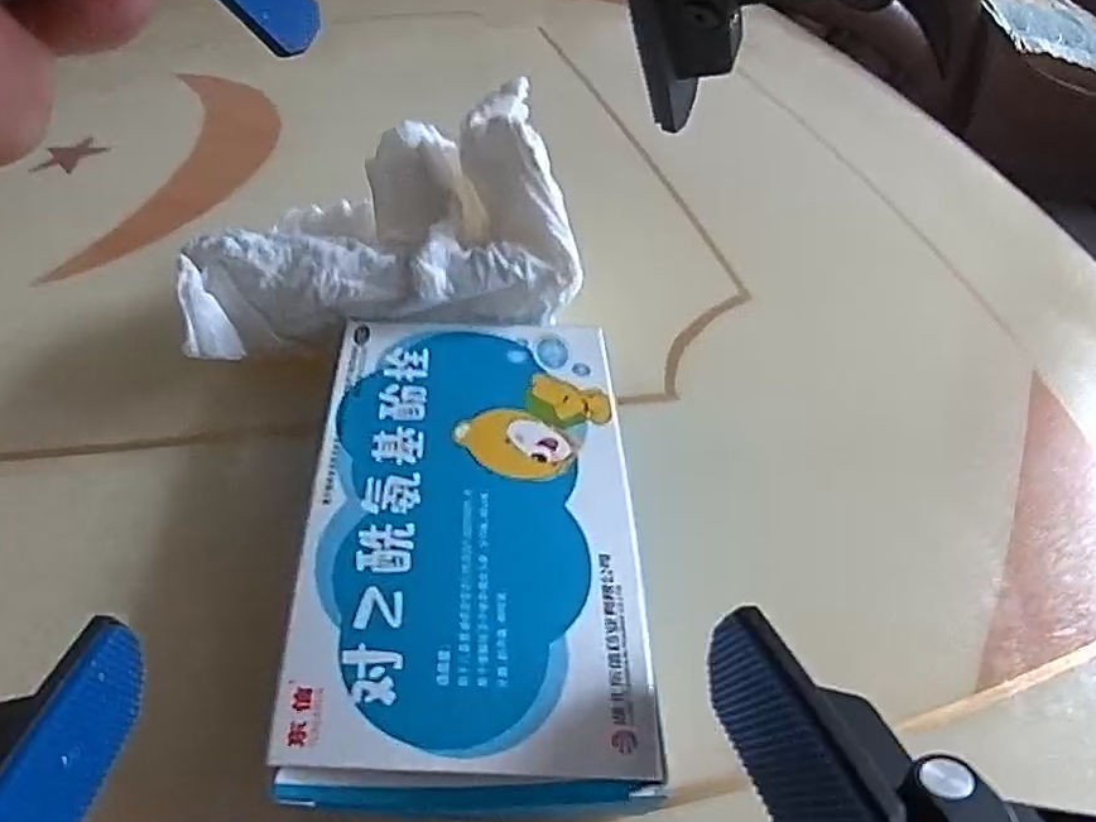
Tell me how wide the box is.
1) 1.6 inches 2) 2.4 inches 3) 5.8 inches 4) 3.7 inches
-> 2
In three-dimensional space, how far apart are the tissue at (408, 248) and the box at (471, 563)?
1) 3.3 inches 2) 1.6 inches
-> 1
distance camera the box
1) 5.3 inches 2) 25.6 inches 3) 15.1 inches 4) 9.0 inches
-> 1
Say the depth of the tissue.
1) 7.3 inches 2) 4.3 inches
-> 1
